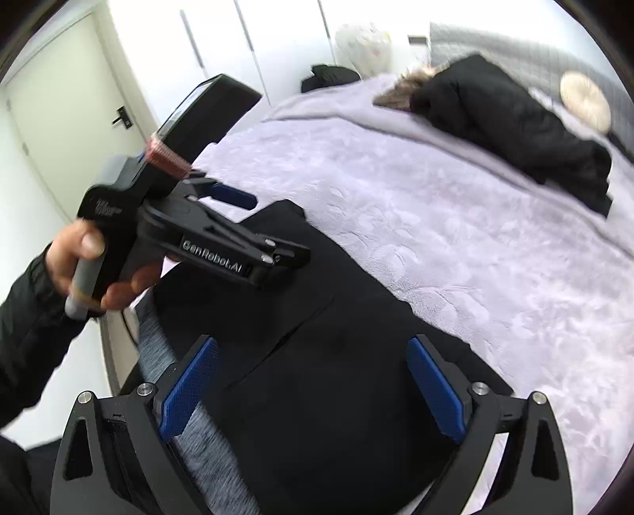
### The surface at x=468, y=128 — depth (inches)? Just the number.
11.7

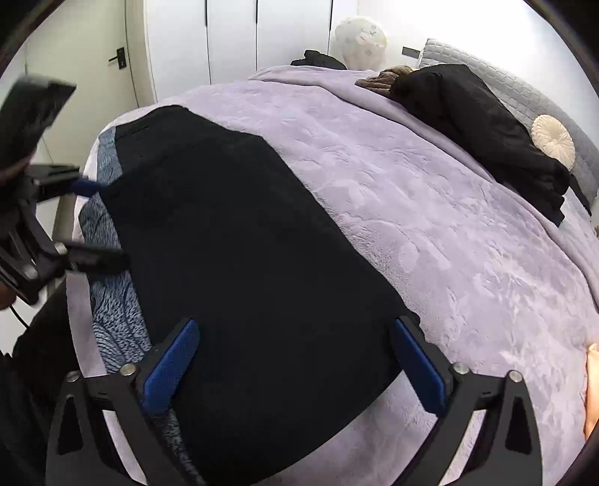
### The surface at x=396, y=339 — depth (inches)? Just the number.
4.2

